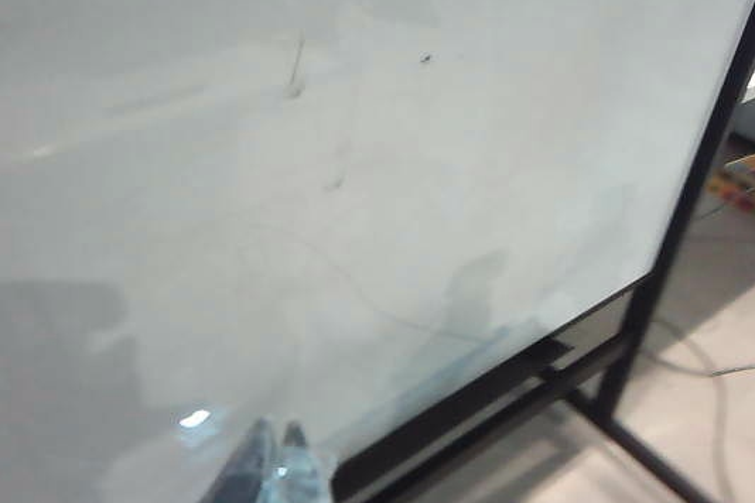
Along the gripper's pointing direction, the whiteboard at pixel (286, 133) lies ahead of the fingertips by 13.8 inches.
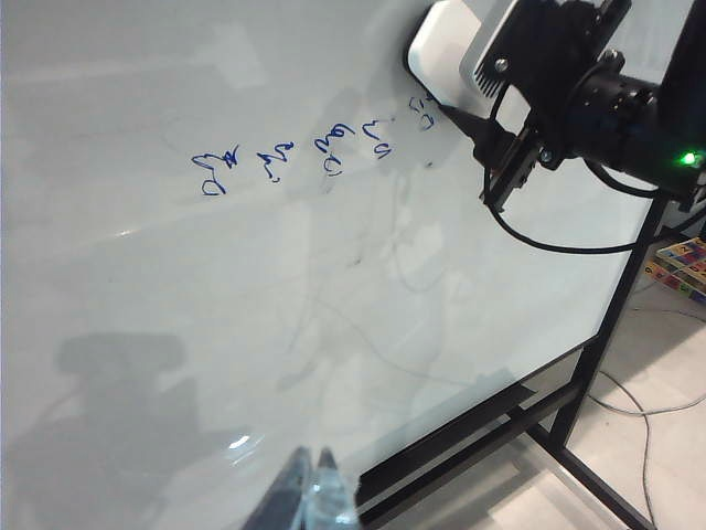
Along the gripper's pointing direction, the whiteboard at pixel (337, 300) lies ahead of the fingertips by 14.5 inches.
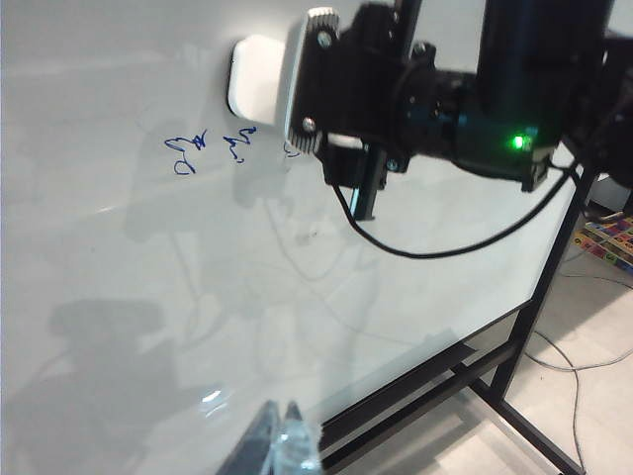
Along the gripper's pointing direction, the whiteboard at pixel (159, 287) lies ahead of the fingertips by 11.0 inches.
